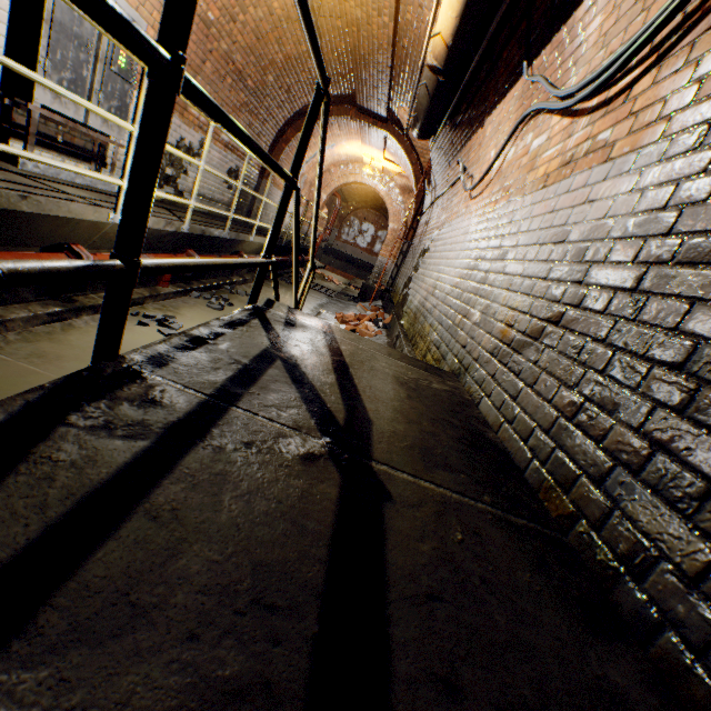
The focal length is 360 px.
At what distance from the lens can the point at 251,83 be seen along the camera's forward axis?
6.91m

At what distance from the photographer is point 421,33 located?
17.4ft

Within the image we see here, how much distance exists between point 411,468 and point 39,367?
8.78 feet

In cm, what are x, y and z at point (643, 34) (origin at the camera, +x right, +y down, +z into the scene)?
(119, -132, 147)

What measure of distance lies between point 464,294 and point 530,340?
141 cm

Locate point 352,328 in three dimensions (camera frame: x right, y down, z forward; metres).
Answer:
(-0.05, -0.45, 5.84)

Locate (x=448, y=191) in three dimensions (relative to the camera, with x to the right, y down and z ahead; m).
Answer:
(1.60, -2.83, 6.15)

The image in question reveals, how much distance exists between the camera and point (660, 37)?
59.3 inches

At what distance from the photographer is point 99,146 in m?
4.45

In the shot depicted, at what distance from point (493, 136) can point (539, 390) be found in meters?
3.63

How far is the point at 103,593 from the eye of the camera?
46 centimetres

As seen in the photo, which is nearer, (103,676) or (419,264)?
(103,676)

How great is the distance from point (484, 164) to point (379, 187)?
12.5m

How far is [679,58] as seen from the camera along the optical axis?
1347 millimetres

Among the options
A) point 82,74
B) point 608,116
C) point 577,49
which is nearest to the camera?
point 608,116

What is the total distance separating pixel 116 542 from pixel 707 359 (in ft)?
4.13

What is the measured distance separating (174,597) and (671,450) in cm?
106

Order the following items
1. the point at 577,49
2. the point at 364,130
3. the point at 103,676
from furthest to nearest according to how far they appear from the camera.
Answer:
the point at 364,130, the point at 577,49, the point at 103,676

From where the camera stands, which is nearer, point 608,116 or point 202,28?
point 608,116

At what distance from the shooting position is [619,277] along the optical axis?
1245mm

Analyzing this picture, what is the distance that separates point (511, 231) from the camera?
2.47 metres

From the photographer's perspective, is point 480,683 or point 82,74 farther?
point 82,74

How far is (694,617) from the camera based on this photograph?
0.68 meters
